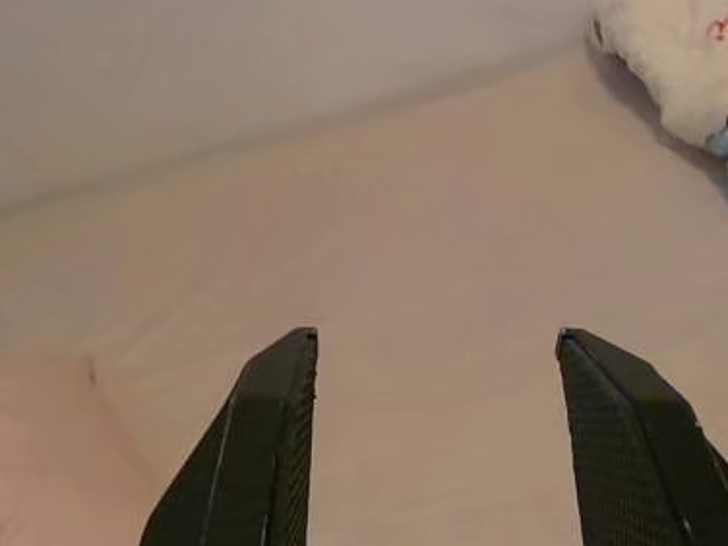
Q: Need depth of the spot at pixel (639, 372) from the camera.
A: Roughly 9.6 cm
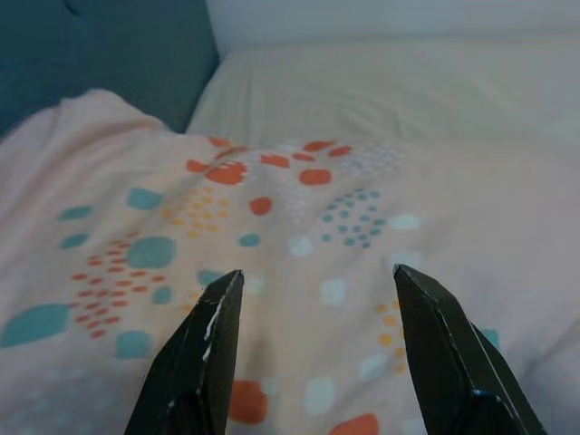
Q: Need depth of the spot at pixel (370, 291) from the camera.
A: Roughly 24.0 cm
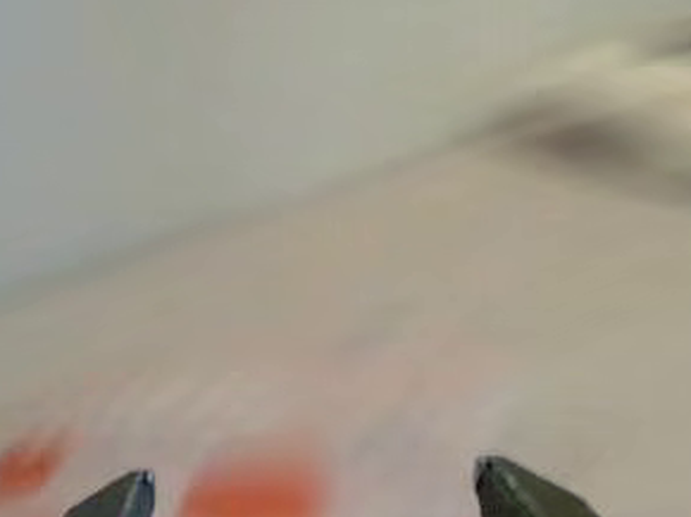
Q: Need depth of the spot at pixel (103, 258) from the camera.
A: Roughly 88.9 cm
